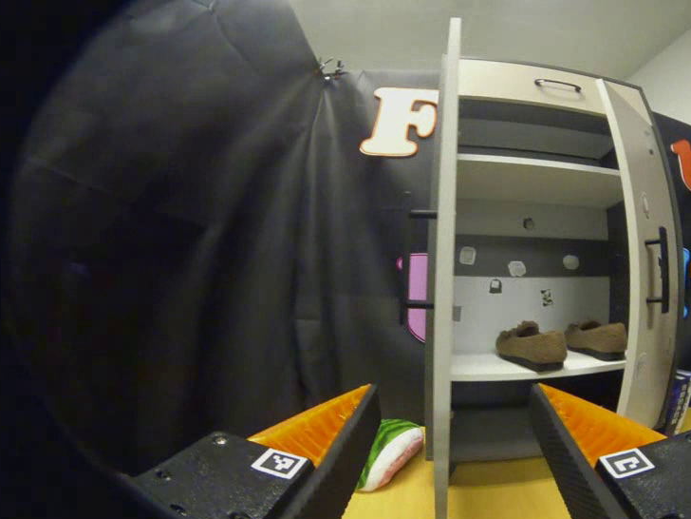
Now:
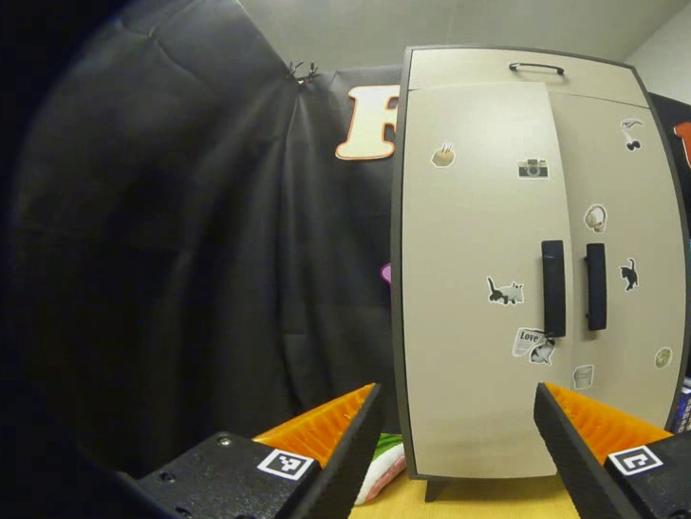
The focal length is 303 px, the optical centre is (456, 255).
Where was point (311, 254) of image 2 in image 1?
[329, 243]
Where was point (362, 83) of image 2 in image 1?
[386, 84]
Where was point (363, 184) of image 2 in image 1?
[384, 179]
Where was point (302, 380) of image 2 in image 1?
[311, 366]
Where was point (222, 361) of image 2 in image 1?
[235, 339]
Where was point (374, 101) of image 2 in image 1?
[399, 102]
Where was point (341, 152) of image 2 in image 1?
[365, 147]
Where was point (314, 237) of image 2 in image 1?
[333, 226]
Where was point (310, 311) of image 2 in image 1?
[323, 297]
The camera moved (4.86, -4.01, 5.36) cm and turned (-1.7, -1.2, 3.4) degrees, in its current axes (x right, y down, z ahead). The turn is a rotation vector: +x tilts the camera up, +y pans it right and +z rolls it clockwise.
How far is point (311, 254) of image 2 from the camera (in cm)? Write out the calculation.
Same point in image 1: (329, 243)
Lens distortion: too large to triangulate
Depth by eye ≈ 77.9 cm
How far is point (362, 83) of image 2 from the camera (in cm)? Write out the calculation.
Same point in image 1: (386, 84)
Lens distortion: too large to triangulate
Depth by eye ≈ 80.4 cm
